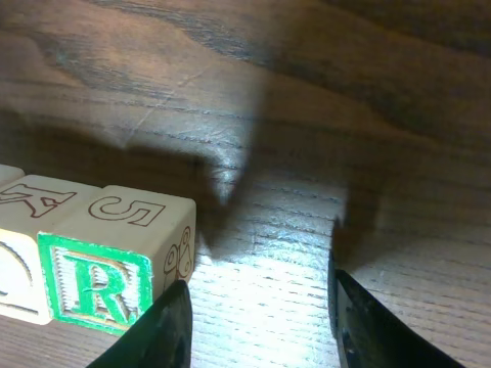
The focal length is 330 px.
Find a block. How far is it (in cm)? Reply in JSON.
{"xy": [117, 250], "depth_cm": 7.6}
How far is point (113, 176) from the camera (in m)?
0.10
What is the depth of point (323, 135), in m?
0.09
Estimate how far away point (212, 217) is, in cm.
10.2
